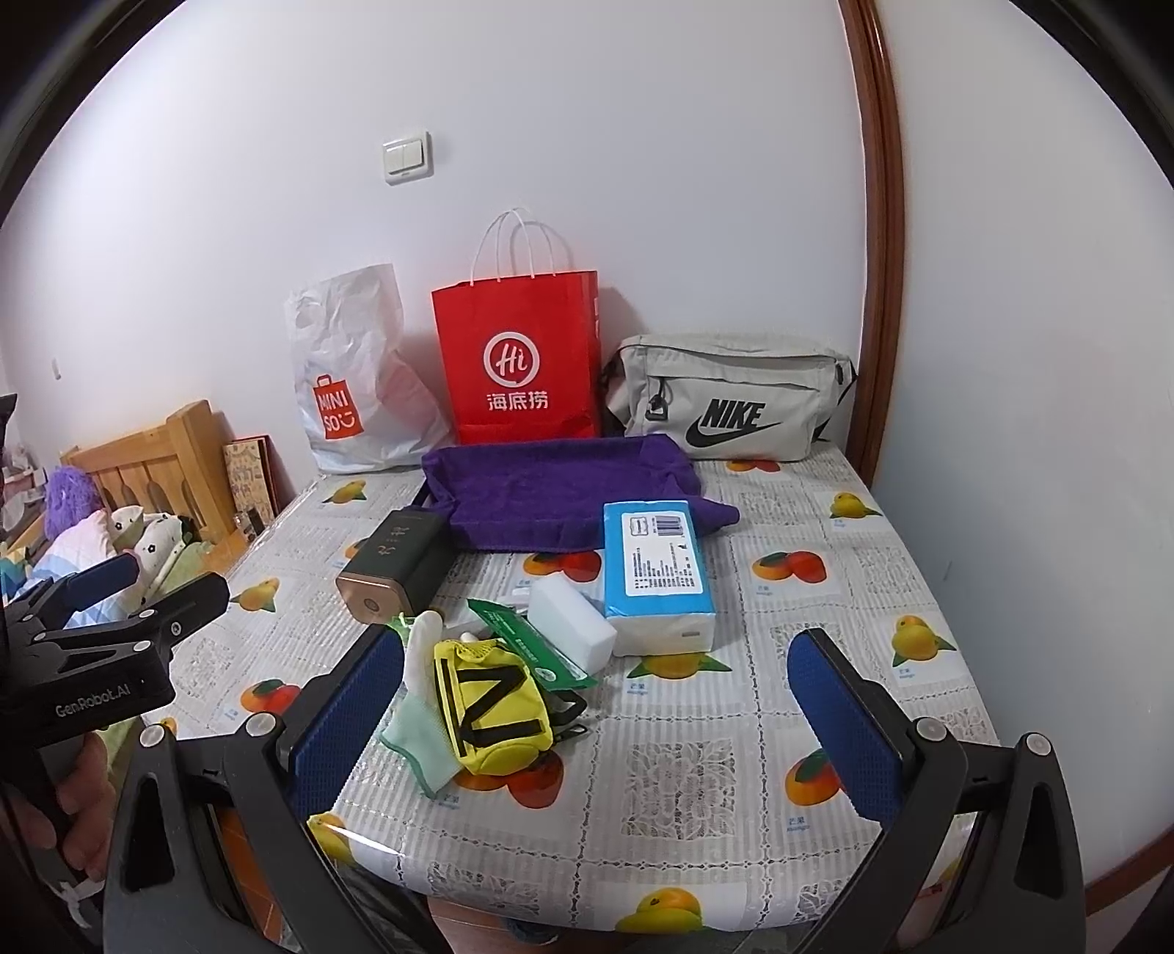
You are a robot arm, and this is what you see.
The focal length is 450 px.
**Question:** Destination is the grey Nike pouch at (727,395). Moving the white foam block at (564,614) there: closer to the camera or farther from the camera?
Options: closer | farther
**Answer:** farther

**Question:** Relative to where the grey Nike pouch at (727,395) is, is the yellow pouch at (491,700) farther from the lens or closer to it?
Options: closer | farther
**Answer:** closer

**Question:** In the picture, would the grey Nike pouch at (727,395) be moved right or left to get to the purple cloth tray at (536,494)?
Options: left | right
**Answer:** left

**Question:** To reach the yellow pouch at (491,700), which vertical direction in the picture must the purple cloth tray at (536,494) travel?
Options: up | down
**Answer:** down

